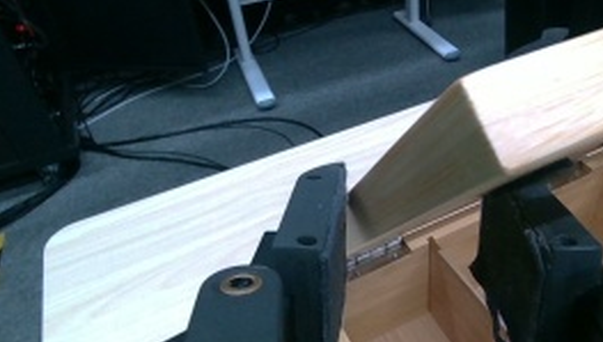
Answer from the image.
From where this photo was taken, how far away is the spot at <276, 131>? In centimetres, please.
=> 174 cm
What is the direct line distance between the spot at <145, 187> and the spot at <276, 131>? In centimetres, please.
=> 45 cm
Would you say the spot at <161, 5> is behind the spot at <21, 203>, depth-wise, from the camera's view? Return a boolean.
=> true
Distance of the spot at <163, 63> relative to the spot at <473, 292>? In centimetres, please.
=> 203 cm
